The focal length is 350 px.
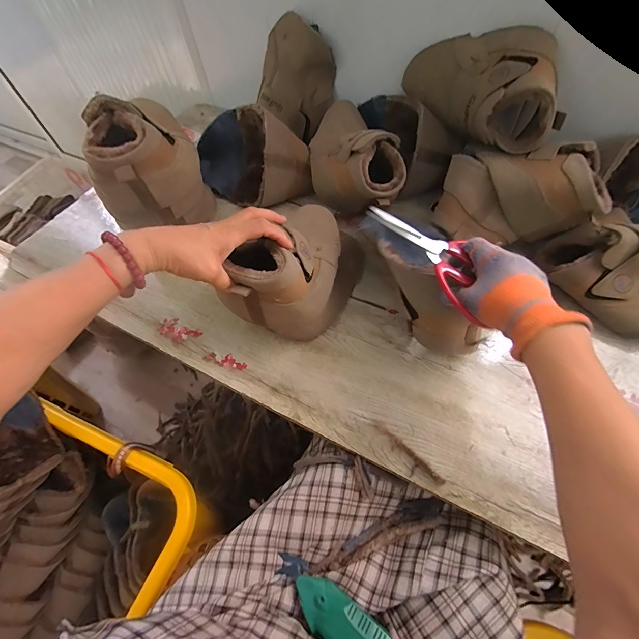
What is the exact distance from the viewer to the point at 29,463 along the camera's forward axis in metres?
0.642

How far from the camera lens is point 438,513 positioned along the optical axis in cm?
45.2

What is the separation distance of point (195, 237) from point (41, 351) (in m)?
0.164

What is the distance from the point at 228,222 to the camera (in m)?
0.380

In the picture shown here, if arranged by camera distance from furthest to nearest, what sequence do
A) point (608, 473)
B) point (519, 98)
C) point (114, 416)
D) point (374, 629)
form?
1. point (114, 416)
2. point (519, 98)
3. point (374, 629)
4. point (608, 473)

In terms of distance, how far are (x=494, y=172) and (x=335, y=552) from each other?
0.562 m

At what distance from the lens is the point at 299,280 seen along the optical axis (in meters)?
0.403

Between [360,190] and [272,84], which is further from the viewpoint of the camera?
[272,84]

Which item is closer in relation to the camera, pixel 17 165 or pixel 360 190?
pixel 360 190

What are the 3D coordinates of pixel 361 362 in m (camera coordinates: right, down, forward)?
(0.062, 0.062, 0.503)

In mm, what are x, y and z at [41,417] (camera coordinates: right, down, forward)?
(-494, 174, 615)

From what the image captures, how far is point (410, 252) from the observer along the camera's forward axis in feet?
1.849

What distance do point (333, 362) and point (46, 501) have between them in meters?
0.626

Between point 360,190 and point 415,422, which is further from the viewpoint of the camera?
point 360,190

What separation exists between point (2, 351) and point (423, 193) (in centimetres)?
66.4

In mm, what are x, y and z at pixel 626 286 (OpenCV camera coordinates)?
(421, -45, 475)

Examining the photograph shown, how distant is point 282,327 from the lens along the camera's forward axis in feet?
1.563

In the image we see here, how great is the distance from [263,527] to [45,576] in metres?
0.617

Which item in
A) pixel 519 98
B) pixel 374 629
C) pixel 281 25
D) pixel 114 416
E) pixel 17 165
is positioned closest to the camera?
pixel 374 629

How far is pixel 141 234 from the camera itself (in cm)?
33.4

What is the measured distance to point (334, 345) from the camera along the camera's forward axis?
0.521m

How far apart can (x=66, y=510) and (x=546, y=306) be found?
2.862 feet

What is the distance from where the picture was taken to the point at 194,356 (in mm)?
530
